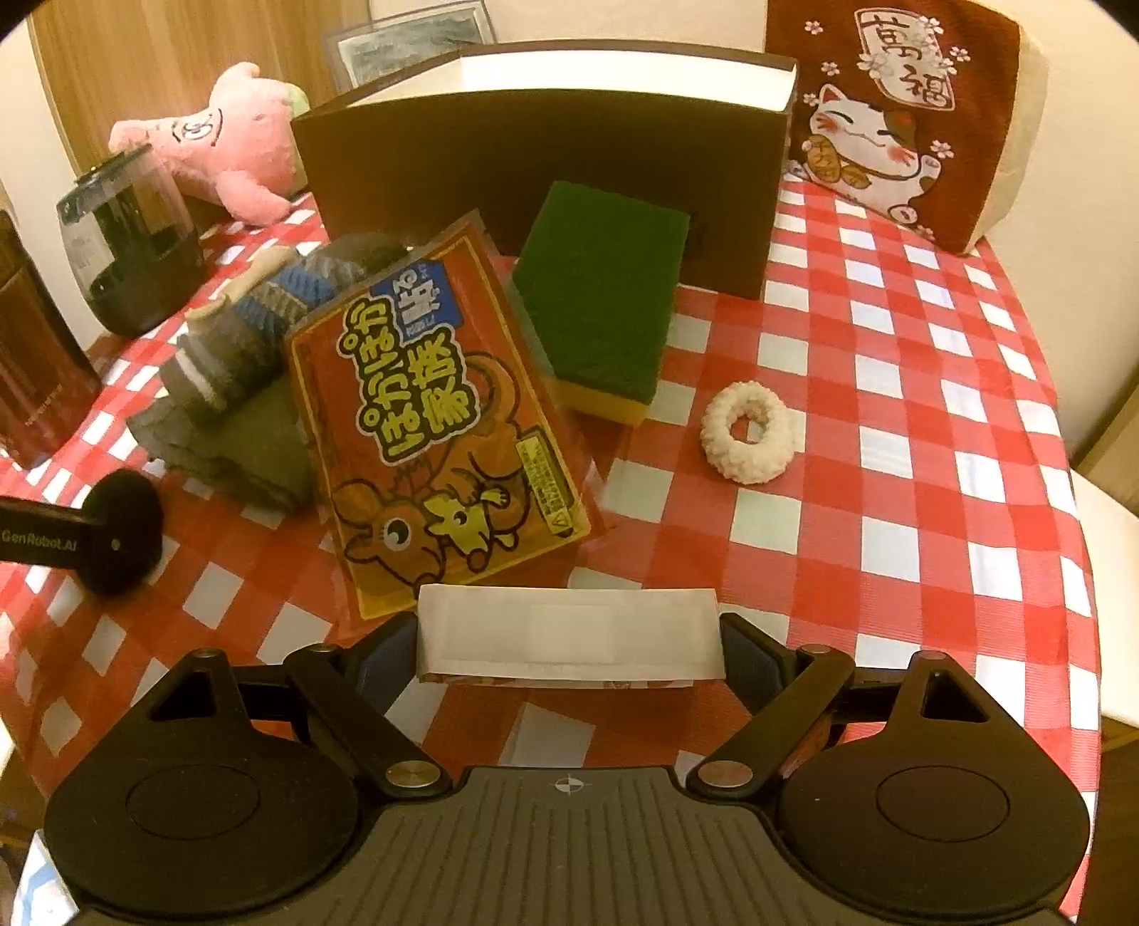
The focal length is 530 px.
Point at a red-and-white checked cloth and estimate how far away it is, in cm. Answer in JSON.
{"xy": [889, 442], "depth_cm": 22.2}
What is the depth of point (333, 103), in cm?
31.1
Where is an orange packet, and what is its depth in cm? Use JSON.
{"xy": [442, 413], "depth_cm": 19.8}
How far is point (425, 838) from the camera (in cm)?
4.5
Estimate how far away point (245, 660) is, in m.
0.180
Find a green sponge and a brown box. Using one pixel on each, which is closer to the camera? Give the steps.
Green sponge: at (606, 292), depth ~ 21.3 cm
Brown box: at (540, 164), depth ~ 26.6 cm
Compare the depths: 21.3 < 26.6
Closer: green sponge
